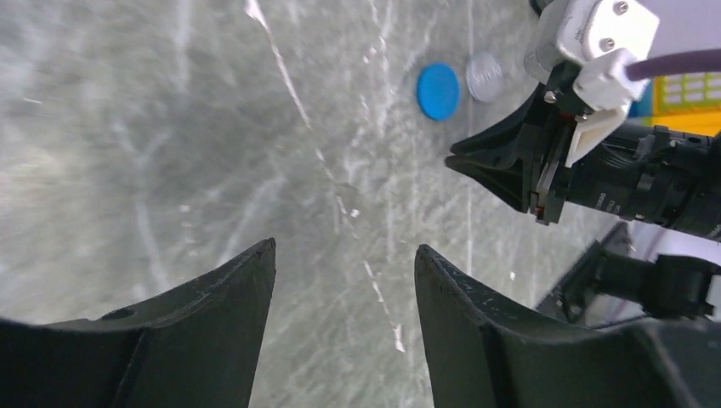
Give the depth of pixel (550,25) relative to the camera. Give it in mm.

In camera coordinates, pixel (550,25) has a depth of 172 mm.

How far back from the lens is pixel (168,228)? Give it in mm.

Pixel (168,228) is at a depth of 225 mm.

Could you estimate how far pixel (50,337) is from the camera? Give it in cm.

Relative to the camera, pixel (50,337) sits at a depth of 4.3 cm.

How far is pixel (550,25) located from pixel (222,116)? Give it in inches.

In the real scene, pixel (550,25) and pixel (222,116) are separated by 7.5 in, point to point.

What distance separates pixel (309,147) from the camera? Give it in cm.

Pixel (309,147) is at a depth of 27.1 cm.

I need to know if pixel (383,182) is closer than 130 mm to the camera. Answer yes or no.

no

